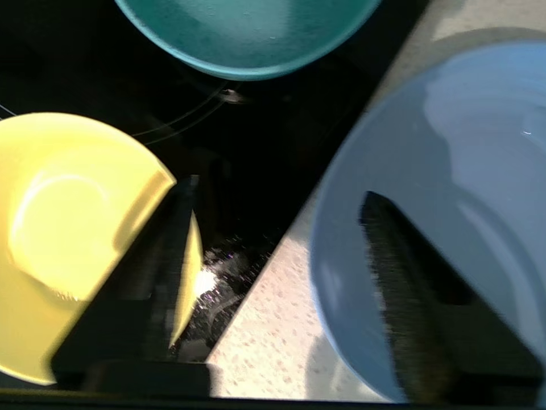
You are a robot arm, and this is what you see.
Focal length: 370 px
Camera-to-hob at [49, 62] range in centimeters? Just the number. 17.5
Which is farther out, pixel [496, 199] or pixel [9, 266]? pixel [496, 199]
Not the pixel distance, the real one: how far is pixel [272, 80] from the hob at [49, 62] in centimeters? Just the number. 11.1
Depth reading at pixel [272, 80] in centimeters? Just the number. 18.8
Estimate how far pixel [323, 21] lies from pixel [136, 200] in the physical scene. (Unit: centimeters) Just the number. 12.6
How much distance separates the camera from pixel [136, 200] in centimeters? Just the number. 18.8
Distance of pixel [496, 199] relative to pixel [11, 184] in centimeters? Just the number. 25.5
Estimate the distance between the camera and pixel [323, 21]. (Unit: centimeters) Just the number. 17.5
